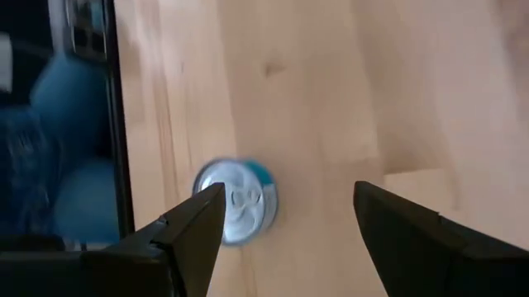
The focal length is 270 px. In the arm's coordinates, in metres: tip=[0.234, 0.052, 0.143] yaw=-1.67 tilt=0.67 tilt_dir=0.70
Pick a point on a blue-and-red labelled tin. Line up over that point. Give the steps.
Blue-and-red labelled tin: pixel (245, 176)
Spot straight below the gripper: (357, 182)
Gap right in the image ≈ -0.096 m
Gap up in the image ≈ 0.005 m
Image right, in the arm's axes = (cos(yaw), sin(yaw)) = (cos(-1.67), sin(-1.67)) = (-0.099, -0.995)
Image up, in the arm's axes = (-sin(yaw), cos(yaw)) = (0.995, -0.099)
Move = gap right × image right + gap up × image up = -0.096 × (-0.099, -0.995) + 0.005 × (0.995, -0.099) = (0.014, 0.095) m
New position = tip + move = (0.234, 0.052) + (0.014, 0.095) = (0.248, 0.147) m
Length of the move = √(0.014² + 0.095²) = 0.096 m
Lined up before moving (within 0.02 m)? 0.096 ≥ 0.02, so no
